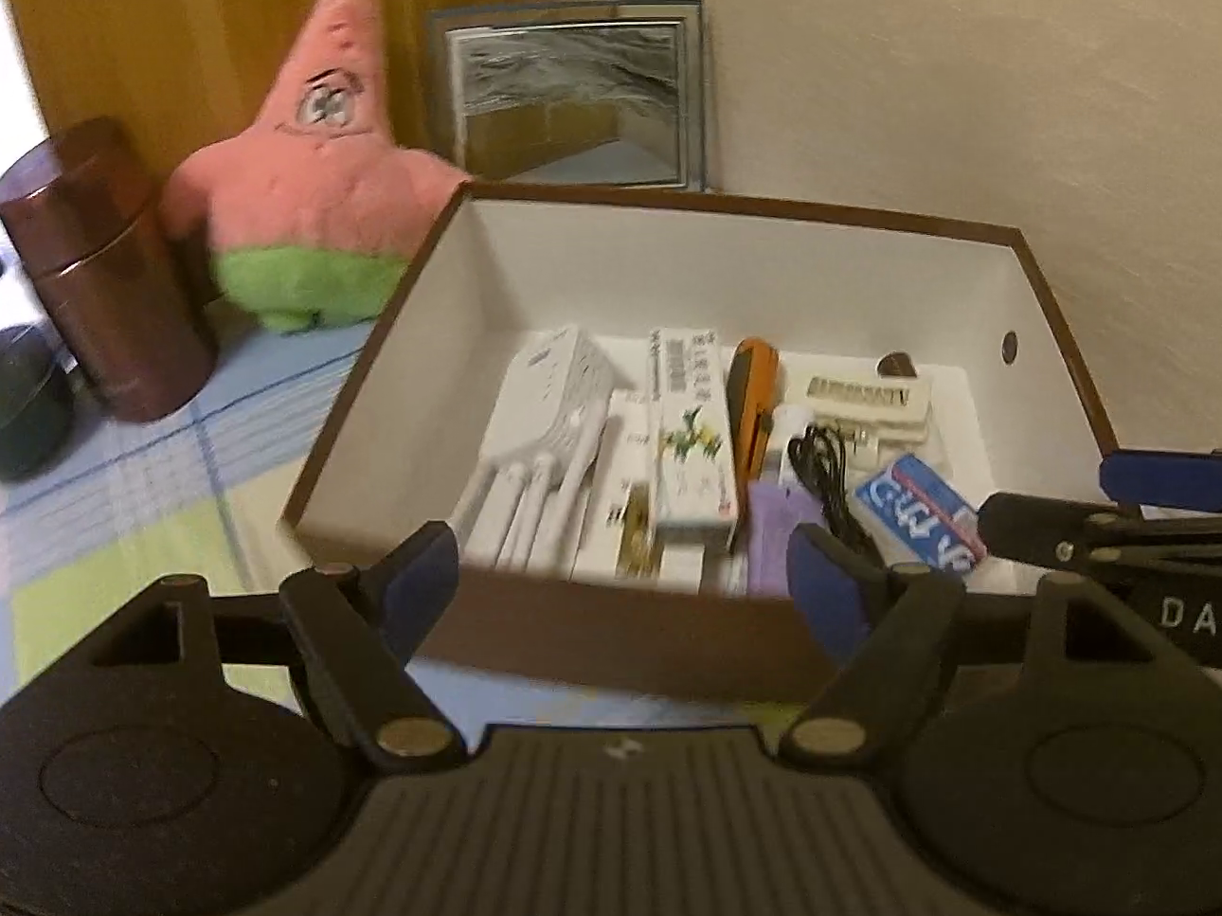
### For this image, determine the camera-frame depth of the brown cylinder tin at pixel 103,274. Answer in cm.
~35cm

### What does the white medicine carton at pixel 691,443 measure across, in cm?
~4cm

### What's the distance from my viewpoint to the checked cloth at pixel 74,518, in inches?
~14in

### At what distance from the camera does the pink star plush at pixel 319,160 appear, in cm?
~41cm

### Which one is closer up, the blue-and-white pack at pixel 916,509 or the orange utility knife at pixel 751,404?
the blue-and-white pack

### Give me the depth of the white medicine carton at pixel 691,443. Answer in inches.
~13in

